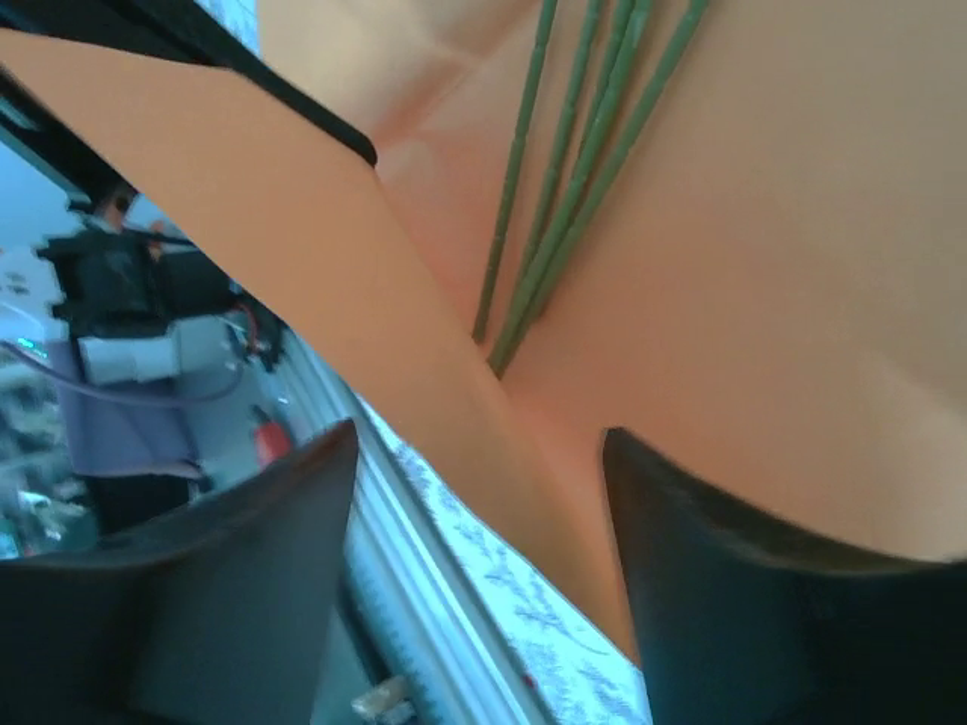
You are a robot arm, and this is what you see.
Q: How far is the green stems at [580, 188] from where the fingertips are? Answer in a sentence.
A: Measured at the fingertips, my distance to the green stems at [580, 188] is 10.7 cm.
Q: Are my finger tips less than 16 cm off from the paper at [786, 272]?
A: yep
